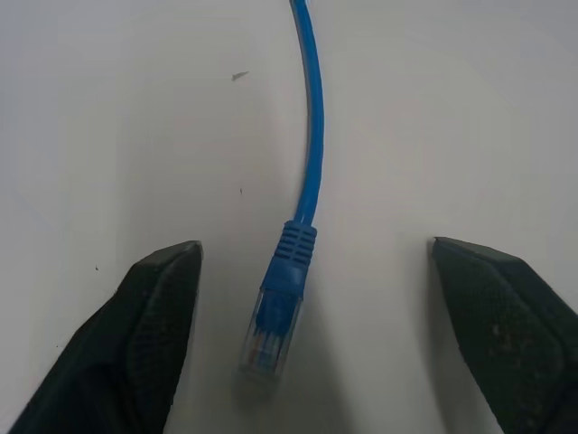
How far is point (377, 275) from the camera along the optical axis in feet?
0.321

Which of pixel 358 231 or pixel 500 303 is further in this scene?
pixel 358 231

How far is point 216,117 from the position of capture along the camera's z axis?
118 mm

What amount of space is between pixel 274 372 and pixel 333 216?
0.045 meters

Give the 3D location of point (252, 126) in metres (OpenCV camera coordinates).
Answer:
(-0.012, -0.030, 0.116)

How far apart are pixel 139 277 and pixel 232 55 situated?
0.089 meters

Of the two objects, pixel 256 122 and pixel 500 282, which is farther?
pixel 256 122

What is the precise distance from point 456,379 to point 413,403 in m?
0.013

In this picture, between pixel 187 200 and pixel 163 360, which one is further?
pixel 187 200

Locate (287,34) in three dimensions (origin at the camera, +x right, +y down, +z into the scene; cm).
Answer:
(0.0, -6.7, 12.9)

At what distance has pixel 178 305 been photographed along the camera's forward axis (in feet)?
0.255

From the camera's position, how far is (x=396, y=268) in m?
0.099

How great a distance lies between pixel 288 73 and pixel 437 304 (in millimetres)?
88

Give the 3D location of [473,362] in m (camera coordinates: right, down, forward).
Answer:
(0.041, 0.032, 0.078)

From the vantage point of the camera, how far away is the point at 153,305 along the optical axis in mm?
67

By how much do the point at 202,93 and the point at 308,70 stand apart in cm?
3.7

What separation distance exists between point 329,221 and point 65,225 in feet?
0.259

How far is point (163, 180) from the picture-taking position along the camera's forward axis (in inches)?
4.36

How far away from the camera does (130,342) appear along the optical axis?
0.060 meters

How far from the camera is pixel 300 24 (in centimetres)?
12.9

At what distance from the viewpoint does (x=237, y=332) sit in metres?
0.091
